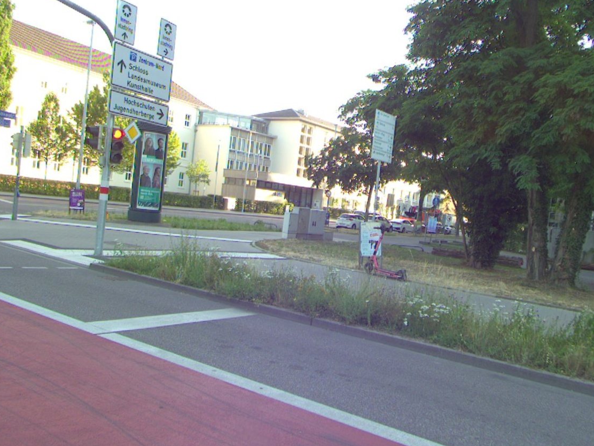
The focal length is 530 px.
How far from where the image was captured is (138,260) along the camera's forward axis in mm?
10926

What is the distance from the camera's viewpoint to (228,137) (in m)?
73.1

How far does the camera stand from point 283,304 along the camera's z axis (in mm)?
8668

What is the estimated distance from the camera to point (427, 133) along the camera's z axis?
19.8 m

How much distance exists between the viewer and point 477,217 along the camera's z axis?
20296 millimetres

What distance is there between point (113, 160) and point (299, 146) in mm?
34838

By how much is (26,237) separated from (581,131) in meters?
14.9

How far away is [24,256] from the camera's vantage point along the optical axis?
11.5 metres

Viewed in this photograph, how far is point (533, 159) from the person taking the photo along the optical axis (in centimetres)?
1392

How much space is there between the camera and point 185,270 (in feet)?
32.6

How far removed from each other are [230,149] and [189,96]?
10551 millimetres

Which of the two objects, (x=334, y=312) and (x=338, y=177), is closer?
(x=334, y=312)

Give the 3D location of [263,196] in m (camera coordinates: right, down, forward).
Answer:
(-4.14, -3.18, 65.54)

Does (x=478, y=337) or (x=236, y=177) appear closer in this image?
(x=478, y=337)

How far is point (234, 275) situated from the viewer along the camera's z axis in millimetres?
9820

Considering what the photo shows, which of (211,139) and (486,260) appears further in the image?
(211,139)

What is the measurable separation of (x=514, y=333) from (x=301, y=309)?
3.11 metres

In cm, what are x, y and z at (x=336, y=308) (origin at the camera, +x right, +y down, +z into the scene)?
(60, 124, 797)

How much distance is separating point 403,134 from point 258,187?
46.4 metres

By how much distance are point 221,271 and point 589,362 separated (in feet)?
19.6

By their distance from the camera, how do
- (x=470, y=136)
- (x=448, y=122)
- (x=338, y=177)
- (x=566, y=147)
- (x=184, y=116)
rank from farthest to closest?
(x=184, y=116)
(x=338, y=177)
(x=448, y=122)
(x=470, y=136)
(x=566, y=147)

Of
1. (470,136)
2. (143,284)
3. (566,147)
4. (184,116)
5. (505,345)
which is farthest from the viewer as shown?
(184,116)

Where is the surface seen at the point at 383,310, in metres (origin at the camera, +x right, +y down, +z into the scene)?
(1.28, 1.26, 7.86)
